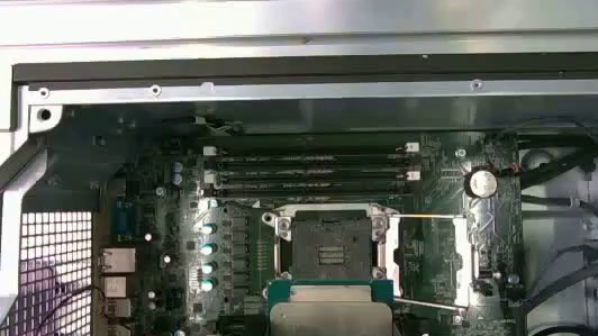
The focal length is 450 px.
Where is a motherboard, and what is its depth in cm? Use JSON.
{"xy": [197, 205], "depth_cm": 33.7}
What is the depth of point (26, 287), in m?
0.231
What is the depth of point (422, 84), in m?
0.191
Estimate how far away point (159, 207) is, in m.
0.338
